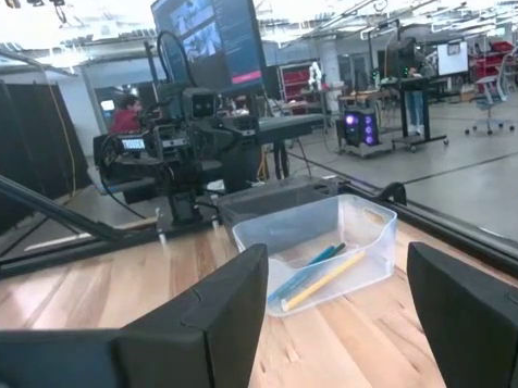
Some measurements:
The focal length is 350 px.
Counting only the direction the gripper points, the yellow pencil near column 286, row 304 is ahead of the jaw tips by 25 centimeters.
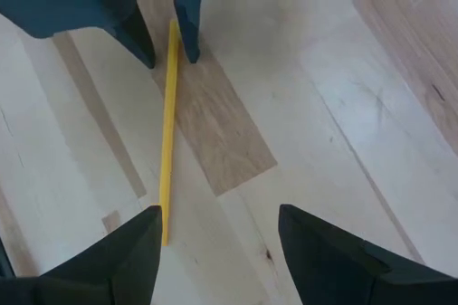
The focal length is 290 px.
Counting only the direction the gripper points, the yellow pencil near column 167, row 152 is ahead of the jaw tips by 10 centimeters.
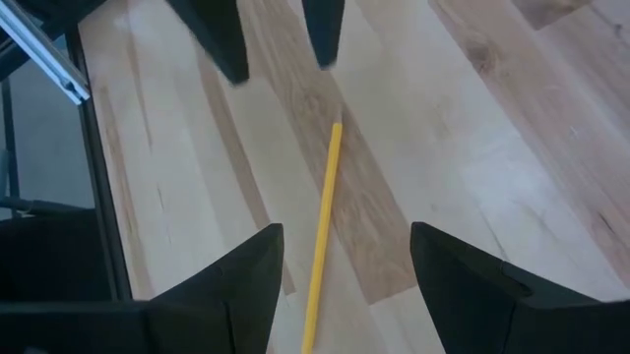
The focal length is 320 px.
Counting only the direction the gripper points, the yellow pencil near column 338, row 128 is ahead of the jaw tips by 13 centimeters.
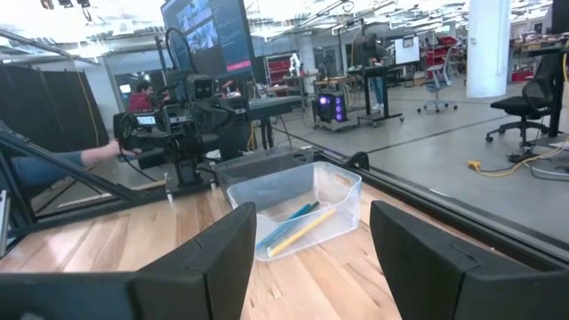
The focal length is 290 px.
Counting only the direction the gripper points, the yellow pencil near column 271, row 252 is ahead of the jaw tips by 25 centimeters.
